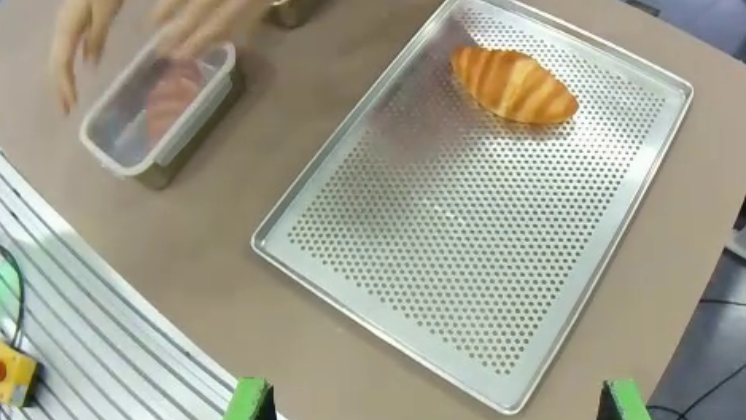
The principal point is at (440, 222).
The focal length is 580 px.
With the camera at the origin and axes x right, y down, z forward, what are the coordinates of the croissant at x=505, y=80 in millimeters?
(64, -143, 564)
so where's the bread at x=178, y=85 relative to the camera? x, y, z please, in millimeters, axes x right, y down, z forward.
(-302, -159, 608)
